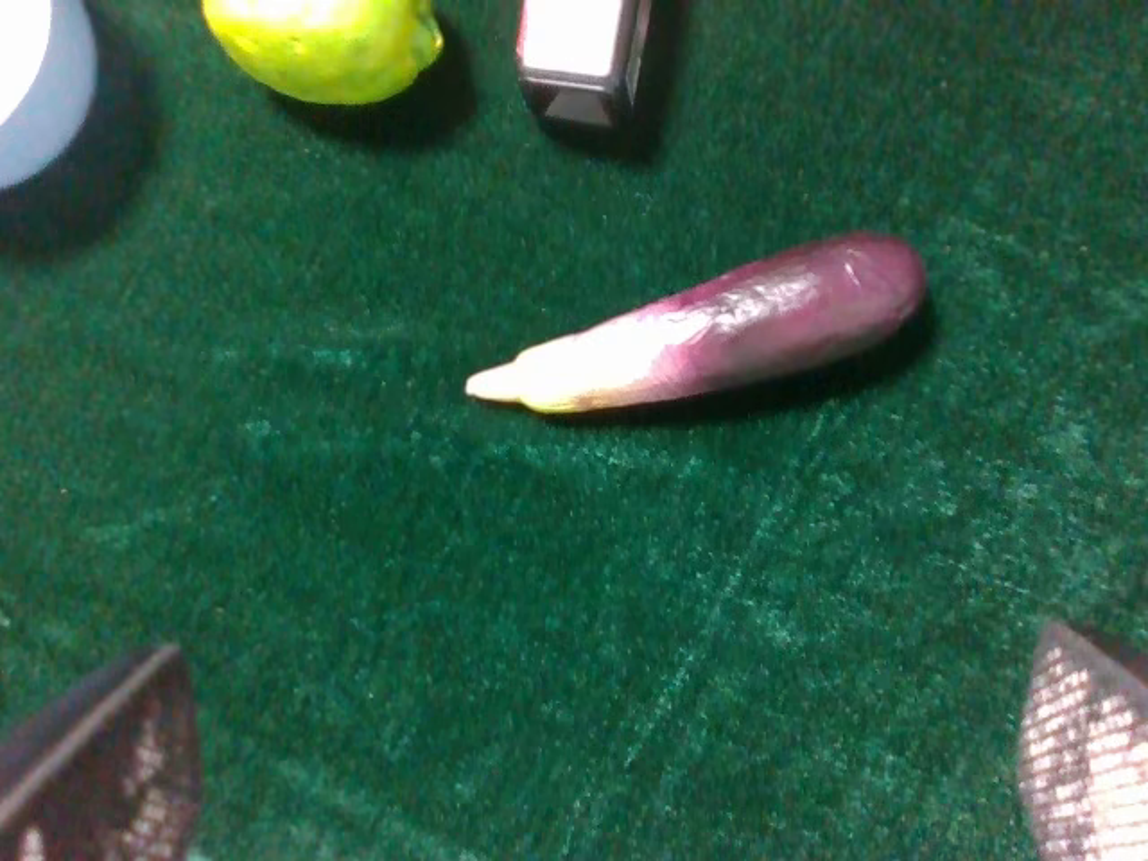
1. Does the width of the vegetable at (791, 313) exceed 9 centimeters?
no
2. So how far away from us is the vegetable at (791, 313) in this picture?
39.0 centimeters
